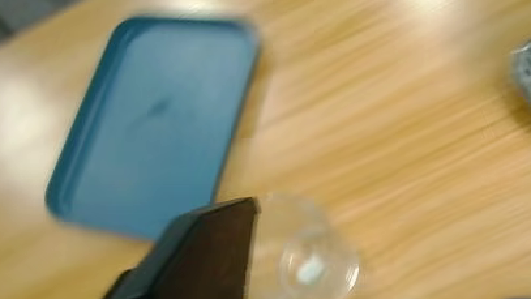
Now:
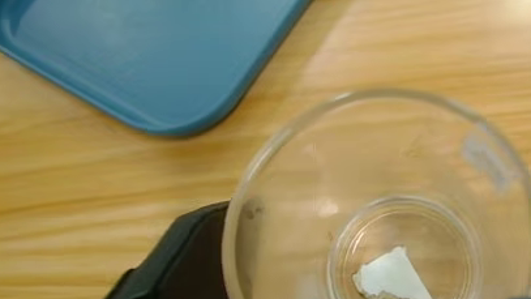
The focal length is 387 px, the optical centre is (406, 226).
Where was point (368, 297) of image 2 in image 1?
[303, 286]
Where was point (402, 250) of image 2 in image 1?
[314, 258]
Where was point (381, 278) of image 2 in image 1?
[307, 275]
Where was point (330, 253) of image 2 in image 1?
[278, 271]
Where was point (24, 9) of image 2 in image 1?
[71, 196]
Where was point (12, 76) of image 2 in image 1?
[79, 235]
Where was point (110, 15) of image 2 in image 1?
[125, 185]
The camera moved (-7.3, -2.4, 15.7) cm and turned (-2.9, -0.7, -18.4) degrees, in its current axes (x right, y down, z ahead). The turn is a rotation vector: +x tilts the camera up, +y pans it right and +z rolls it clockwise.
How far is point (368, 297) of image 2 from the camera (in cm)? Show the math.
Same point in image 1: (303, 286)
Lens distortion: small
Without the rotation = (303, 286) rotated by (2.9, 0.7, 18.4) degrees = (298, 232)
Disparity in x = 298 − 368 = -70 px
Pixels from centre = 298 − 406 = -108 px
Depth = (focal length × move right − pixels from centre × move ahead) / disparity = (387 × (-7.3) − (-108) × 15.7) / (-70) = (-2825.1 − (-1695.6)) / (-70) = -1129.5 / (-70) = 16.1 cm
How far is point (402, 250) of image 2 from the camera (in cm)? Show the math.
Same point in image 1: (314, 258)
Lens distortion: small
Without the rotation = (314, 258) rotated by (2.9, 0.7, 18.4) degrees = (317, 209)
Disparity in x = 317 − 402 = -85 px
Pixels from centre = 317 − 406 = -89 px
Depth = (focal length × move right − pixels from centre × move ahead) / disparity = (387 × (-7.3) − (-89) × 15.7) / (-85) = (-2825.1 − (-1397.3)) / (-85) = -1427.8 / (-85) = 16.8 cm
